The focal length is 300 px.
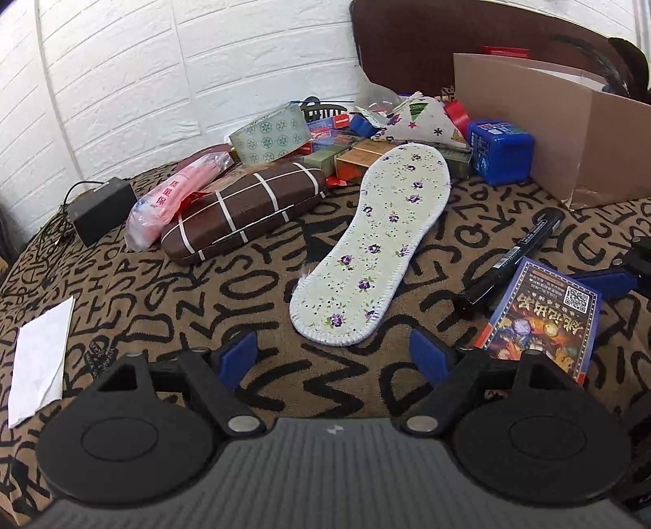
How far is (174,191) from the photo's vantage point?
220 millimetres

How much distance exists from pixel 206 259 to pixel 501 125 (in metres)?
0.275

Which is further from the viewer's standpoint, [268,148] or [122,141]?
[122,141]

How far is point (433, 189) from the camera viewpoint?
0.208 metres

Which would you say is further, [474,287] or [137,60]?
[137,60]

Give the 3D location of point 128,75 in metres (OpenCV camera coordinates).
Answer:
(-0.347, -0.319, 0.351)

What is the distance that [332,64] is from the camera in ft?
1.358

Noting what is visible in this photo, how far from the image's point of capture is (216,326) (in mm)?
157

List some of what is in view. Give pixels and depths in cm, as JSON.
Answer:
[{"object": "black adapter", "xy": [102, 210], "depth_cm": 26.8}, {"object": "brown striped case", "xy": [244, 208], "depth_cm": 20.2}, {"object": "blue tub", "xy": [501, 151], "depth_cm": 21.3}, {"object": "fabric pouch", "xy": [423, 118], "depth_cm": 25.7}, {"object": "cardboard container", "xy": [570, 126], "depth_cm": 15.7}, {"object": "floral insole", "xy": [374, 240], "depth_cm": 18.5}]

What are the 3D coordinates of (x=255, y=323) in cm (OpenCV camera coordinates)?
(-4.2, 3.1, 15.6)

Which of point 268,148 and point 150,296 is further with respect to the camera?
point 268,148

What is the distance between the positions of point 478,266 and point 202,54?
49.0 cm

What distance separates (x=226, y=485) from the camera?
4.0cm

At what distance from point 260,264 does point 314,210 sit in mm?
67

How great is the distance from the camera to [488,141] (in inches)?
8.47

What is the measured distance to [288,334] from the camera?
5.84 inches

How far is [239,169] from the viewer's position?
0.893 feet

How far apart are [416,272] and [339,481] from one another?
5.36 inches
